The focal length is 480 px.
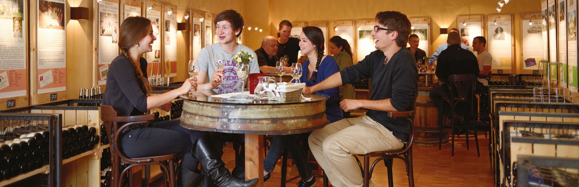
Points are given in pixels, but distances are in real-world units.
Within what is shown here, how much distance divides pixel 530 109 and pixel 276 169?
2.72m

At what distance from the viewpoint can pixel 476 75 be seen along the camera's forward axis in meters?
6.72

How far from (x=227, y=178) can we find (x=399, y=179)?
8.21 feet

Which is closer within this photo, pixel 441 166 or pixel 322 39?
pixel 322 39

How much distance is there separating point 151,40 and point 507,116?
8.23 ft

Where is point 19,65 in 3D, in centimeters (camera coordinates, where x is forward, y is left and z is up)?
(429, 240, 25)

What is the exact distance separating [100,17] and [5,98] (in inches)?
64.8

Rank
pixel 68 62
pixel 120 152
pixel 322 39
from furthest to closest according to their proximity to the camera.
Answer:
pixel 68 62
pixel 322 39
pixel 120 152

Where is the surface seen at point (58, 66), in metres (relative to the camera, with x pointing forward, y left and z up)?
(4.85, 2.33, 0.27)

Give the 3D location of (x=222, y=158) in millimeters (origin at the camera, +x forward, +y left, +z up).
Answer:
(6059, 841, -820)

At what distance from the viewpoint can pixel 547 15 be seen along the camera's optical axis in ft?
18.8

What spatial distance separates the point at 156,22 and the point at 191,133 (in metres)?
4.15

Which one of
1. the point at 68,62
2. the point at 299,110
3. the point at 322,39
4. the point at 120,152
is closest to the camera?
the point at 299,110

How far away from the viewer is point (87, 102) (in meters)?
4.75

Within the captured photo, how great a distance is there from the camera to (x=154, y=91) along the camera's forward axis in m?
5.33

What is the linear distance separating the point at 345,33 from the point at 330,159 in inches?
322

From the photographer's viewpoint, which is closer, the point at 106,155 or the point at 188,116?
the point at 188,116

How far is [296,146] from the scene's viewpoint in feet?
12.1

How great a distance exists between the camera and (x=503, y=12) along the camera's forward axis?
32.9ft

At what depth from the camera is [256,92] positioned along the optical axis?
3.04m

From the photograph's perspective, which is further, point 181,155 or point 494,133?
point 494,133

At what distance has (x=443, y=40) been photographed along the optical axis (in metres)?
10.4

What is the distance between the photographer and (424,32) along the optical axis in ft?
34.3
